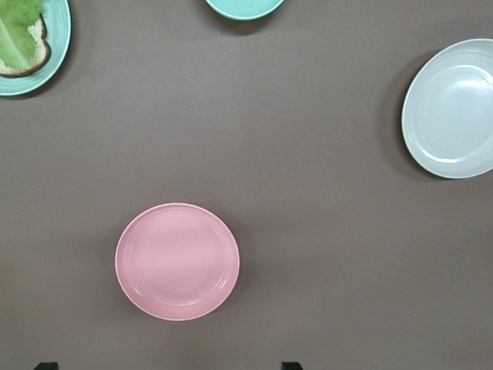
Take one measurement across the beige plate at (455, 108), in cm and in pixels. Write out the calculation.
Physical span ≈ 19.0 cm
Edge pixels: (451, 45), (451, 178)
Span in the image = 178 − 45 = 133 px
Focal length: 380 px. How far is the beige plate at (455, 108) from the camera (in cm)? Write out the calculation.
Depth = focal length × physical span / span in the image = 380 × 19.0 / 133 = 54.3 cm
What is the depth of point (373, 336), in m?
0.660
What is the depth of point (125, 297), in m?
0.640
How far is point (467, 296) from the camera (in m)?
0.642
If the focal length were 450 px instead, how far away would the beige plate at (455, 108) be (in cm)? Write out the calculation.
Depth = focal length × physical span / span in the image = 450 × 19.0 / 133 = 64.3 cm
